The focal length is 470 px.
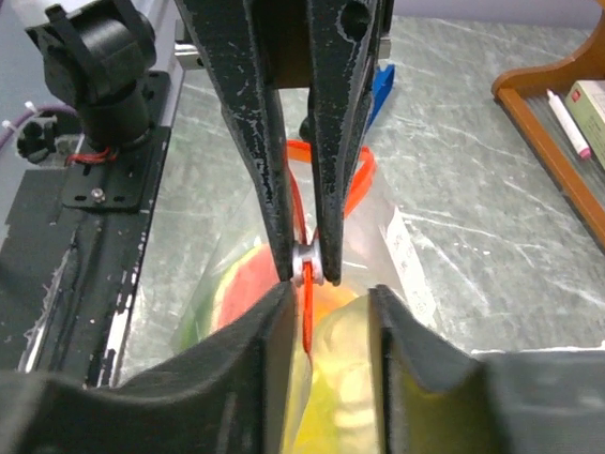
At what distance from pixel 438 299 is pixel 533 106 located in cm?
30.3

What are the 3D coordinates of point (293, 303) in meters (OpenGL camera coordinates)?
(-0.002, -0.025, -0.150)

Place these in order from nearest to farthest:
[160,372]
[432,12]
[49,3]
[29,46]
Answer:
[160,372] < [49,3] < [29,46] < [432,12]

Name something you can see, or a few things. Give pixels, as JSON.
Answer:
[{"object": "zipper strip", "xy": [307, 314]}, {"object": "bag", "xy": [394, 250]}]

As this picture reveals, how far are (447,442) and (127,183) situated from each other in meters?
0.46

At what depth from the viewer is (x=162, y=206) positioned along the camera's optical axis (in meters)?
0.47

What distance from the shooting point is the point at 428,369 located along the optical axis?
7.5 cm

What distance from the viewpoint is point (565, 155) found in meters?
0.51

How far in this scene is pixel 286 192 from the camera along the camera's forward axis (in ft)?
0.47

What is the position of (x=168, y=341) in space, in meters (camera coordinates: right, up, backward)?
(-0.108, -0.093, -0.389)

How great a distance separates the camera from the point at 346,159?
137 millimetres

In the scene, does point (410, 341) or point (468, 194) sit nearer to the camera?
point (410, 341)

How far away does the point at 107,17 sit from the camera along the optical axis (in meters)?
0.39

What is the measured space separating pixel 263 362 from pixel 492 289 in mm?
371

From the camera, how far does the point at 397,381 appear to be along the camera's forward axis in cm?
7.0

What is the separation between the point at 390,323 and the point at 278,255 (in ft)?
0.18

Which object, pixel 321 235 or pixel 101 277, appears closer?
pixel 321 235

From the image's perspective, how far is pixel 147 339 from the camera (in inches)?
15.35
